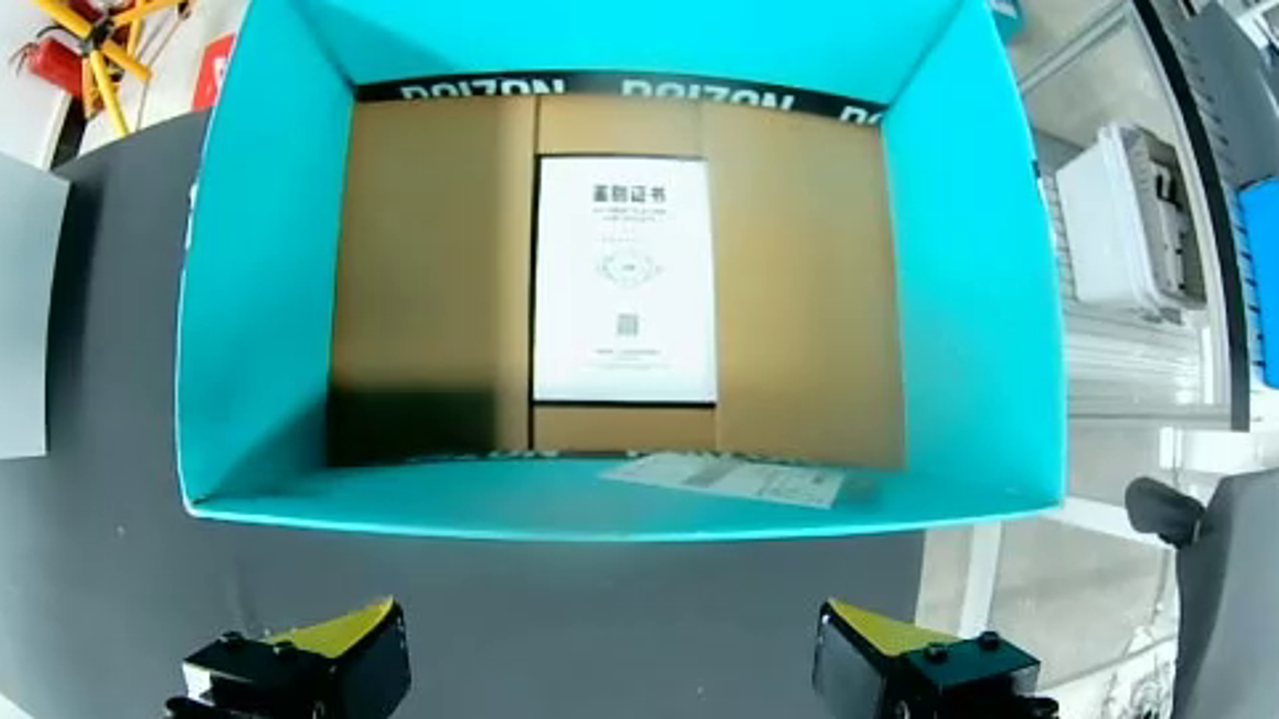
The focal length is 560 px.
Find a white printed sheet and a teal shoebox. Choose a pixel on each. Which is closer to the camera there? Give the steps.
White printed sheet: pixel (624, 277), depth ~ 34.7 cm
Teal shoebox: pixel (253, 240), depth ~ 23.8 cm
Compare the depths: 23.8 < 34.7
Closer: teal shoebox
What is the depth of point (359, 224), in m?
0.34
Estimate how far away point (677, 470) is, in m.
0.29
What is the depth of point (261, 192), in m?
0.24
